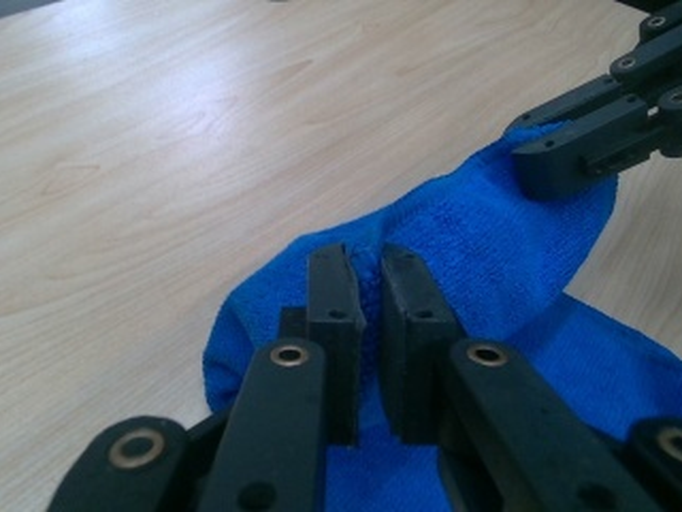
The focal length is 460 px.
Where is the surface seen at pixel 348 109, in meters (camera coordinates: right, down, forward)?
(0.004, -0.096, 0.304)

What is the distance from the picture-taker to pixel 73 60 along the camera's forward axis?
301 mm

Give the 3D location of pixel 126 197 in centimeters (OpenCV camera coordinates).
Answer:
(-11.2, -3.1, 23.3)

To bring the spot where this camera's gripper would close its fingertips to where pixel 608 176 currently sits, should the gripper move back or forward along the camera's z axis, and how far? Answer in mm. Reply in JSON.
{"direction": "forward", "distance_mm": 45}

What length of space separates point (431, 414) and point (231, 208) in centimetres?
18.2

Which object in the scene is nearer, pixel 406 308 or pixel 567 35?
pixel 406 308

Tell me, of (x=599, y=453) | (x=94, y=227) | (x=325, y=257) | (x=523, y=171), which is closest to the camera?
(x=599, y=453)

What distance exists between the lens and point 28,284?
19.5 cm

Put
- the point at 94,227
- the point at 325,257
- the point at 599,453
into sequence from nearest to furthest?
the point at 599,453 → the point at 325,257 → the point at 94,227

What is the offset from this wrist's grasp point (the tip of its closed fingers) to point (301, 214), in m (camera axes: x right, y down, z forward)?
(-0.024, -0.028, 0.129)

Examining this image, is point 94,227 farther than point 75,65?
No

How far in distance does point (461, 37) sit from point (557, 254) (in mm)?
289

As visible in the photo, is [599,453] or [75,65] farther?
[75,65]

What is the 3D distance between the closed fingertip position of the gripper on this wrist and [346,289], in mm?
25

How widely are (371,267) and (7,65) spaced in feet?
1.058

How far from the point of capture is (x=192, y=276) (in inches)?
8.25

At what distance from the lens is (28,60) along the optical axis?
0.295 m

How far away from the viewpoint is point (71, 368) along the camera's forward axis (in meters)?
0.176

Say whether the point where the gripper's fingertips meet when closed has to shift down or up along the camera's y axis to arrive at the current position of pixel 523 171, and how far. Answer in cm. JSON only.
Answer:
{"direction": "up", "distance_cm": 3.5}

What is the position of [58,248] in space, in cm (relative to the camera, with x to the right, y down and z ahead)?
(-13.3, -0.3, 20.9)

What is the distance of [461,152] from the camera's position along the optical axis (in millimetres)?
290

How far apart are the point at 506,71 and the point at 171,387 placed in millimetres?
326

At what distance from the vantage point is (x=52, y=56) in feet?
0.987

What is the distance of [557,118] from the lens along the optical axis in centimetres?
16.7

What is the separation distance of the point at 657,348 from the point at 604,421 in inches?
1.75

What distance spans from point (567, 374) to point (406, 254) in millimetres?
138

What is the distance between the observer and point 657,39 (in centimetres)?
16.9
